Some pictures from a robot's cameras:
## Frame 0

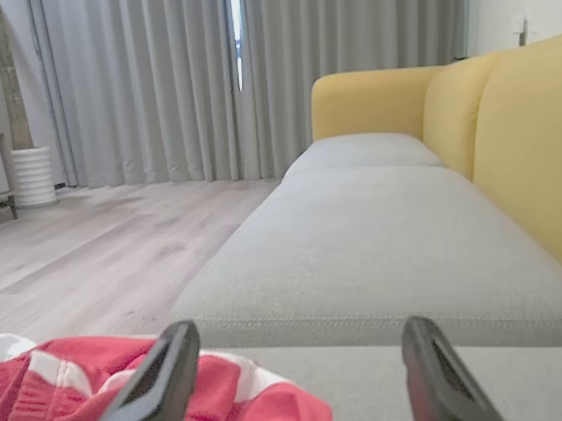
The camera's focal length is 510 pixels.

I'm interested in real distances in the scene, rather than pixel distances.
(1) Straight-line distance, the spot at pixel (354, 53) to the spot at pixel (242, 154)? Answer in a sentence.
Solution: The segment joining the spot at pixel (354, 53) and the spot at pixel (242, 154) has a length of 1.02 meters.
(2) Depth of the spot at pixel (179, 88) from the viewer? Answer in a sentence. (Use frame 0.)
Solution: The range from the camera to the spot at pixel (179, 88) is 3.80 meters.
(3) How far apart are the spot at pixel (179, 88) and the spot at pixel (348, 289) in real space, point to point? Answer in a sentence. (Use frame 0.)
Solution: In the real scene, the spot at pixel (179, 88) and the spot at pixel (348, 289) are separated by 3.40 meters, point to point.
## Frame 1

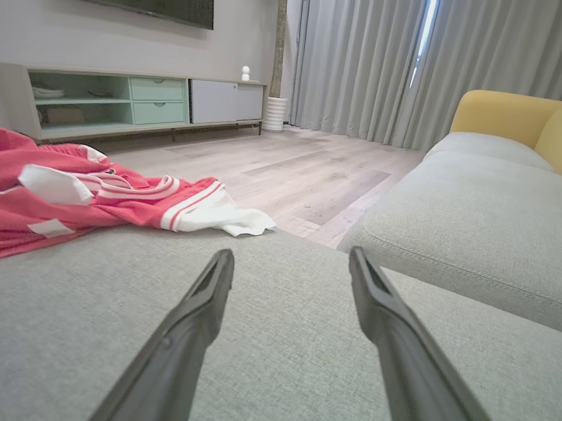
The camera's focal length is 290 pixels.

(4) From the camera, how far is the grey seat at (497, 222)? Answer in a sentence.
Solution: In camera coordinates, the grey seat at (497, 222) has a depth of 0.49 meters.
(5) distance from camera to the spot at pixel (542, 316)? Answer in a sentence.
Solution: The spot at pixel (542, 316) has a depth from the camera of 0.35 meters.
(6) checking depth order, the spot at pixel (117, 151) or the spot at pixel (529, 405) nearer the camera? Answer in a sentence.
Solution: Between the spot at pixel (117, 151) and the spot at pixel (529, 405), the one more in the foreground is the spot at pixel (529, 405).
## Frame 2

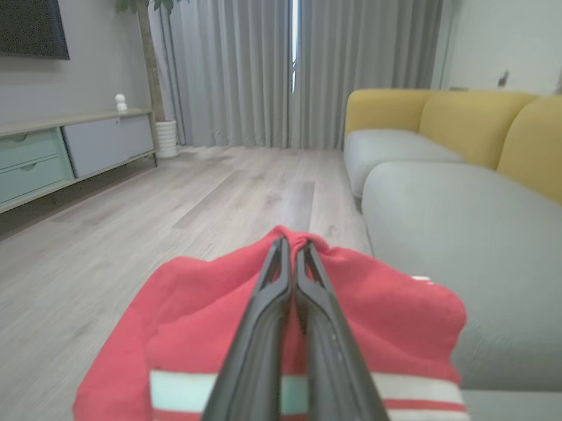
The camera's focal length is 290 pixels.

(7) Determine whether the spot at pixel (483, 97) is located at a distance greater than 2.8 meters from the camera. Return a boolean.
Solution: False
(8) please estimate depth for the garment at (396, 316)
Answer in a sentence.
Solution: The garment at (396, 316) has a depth from the camera of 0.12 meters.
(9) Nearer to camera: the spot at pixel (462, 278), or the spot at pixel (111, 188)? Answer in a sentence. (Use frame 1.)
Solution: For the spot at pixel (462, 278) versus the spot at pixel (111, 188), closer to the camera is the spot at pixel (111, 188).
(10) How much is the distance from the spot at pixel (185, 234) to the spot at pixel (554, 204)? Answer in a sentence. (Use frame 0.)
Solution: The estimated distance from the spot at pixel (554, 204) to the spot at pixel (185, 234) is 1.77 meters.
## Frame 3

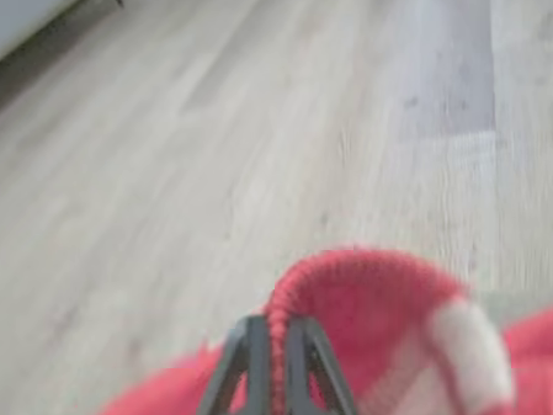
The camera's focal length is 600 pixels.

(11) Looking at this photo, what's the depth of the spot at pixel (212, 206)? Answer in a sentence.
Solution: The depth of the spot at pixel (212, 206) is 1.09 meters.
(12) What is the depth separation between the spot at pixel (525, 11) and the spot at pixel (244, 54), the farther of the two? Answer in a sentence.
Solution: With the spot at pixel (525, 11) set to zero depth, the spot at pixel (244, 54) sits at 0.35 meters.
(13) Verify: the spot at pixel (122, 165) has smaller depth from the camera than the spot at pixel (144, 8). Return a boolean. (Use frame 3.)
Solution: True
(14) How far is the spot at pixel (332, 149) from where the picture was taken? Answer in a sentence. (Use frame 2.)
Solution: The image puts the spot at pixel (332, 149) at a depth of 3.34 meters.
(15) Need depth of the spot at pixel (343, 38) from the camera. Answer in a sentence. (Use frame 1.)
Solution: Measured from the camera, the spot at pixel (343, 38) is 3.41 meters away.
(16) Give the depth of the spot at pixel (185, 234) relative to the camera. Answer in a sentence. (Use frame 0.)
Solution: From the lens, the spot at pixel (185, 234) is about 2.36 meters away.
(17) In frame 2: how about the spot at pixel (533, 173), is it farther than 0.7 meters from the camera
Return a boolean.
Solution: True
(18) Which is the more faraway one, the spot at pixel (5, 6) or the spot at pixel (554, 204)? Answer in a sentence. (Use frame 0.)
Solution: Of the spot at pixel (5, 6) and the spot at pixel (554, 204), the more remote from the camera is the spot at pixel (5, 6).
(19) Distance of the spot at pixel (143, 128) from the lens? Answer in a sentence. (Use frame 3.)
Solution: In camera coordinates, the spot at pixel (143, 128) has a depth of 1.50 meters.
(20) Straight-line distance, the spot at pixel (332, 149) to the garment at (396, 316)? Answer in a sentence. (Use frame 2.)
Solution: Measured in 3D, the distance from the spot at pixel (332, 149) to the garment at (396, 316) is 3.35 meters.
